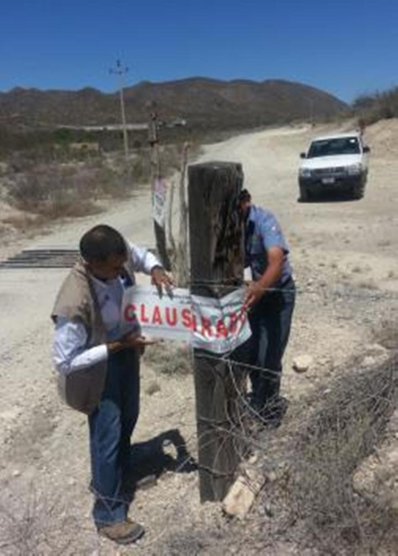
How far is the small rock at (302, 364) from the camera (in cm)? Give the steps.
Opposite edges: (292, 363), (312, 363)
True size ≈ 15.6 cm
Size in the image = 312 − 292 = 20 px
Focal length ≈ 830 px
Depth = focal length × true size / size in the image = 830 × 15.6 / 20 = 647.4 cm
